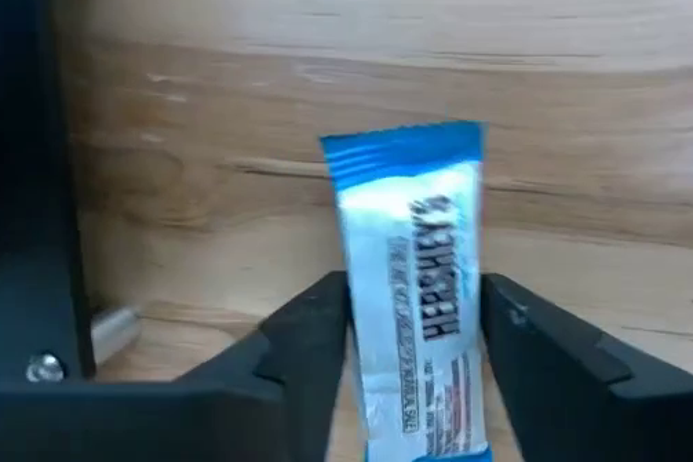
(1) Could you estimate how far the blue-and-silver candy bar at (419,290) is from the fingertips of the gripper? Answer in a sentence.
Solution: The straight-line distance between the gripper tips and the blue-and-silver candy bar at (419,290) is 0.8 inches.
